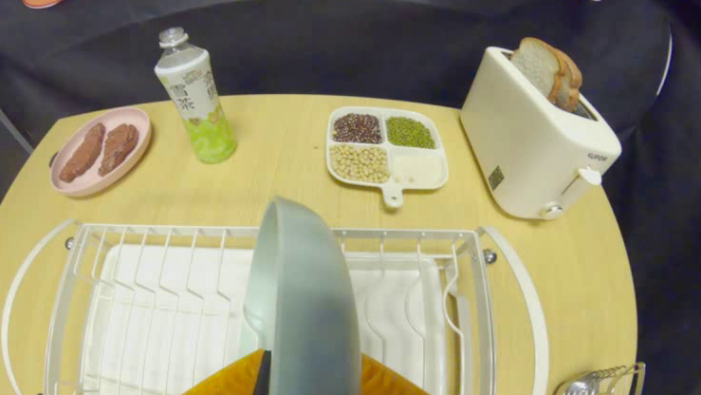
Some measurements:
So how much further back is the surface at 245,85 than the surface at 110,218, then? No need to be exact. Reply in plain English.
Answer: Just about 9 in.
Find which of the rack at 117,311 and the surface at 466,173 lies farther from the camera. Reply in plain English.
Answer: I think the surface at 466,173.
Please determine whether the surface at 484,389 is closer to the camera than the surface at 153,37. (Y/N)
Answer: Y
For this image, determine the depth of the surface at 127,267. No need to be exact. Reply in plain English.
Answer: About 11 in.
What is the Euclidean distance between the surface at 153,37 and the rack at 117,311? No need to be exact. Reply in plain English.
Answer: That's roughly 21 in.
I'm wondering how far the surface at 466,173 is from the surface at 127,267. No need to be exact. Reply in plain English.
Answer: approx 19 in
